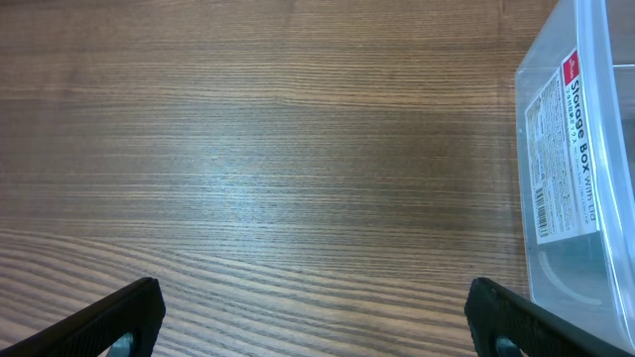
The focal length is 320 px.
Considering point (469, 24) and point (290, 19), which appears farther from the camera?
point (290, 19)

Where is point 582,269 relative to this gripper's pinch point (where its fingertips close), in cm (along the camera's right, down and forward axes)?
(11.1, 0.3, 3.7)

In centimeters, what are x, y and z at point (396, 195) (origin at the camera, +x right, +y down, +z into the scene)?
(5.3, 1.1, 21.8)

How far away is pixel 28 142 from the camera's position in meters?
0.28

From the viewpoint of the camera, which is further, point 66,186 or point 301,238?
point 66,186

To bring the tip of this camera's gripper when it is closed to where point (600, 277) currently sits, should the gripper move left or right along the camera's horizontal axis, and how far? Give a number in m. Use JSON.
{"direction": "right", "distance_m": 0.106}

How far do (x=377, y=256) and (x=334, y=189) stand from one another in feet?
0.17

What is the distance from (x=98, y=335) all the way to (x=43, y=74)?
1.126ft

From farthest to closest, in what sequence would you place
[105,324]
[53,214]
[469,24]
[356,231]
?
[53,214] > [469,24] > [356,231] > [105,324]

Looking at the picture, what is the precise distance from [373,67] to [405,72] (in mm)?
24

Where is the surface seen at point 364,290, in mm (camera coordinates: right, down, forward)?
(30, 71, 207)

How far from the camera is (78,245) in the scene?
0.25 meters

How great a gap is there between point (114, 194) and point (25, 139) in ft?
0.38

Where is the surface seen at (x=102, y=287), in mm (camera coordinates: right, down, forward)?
(-161, 80, 238)

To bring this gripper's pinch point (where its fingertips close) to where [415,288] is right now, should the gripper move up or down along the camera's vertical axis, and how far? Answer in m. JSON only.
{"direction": "down", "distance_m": 0.034}

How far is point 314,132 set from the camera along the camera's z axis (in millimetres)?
239

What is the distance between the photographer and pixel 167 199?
0.25 metres

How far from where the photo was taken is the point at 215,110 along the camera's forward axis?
259mm

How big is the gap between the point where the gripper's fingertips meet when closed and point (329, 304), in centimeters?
12.2

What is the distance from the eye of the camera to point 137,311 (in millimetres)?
83

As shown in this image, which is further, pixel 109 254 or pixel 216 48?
pixel 216 48

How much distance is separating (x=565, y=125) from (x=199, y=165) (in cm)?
23.0

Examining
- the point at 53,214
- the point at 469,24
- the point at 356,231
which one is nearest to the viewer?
the point at 356,231

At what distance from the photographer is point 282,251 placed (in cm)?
22.2

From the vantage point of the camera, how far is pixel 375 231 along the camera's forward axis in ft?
0.70

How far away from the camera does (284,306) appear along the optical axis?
0.21 metres

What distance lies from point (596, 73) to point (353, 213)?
143mm
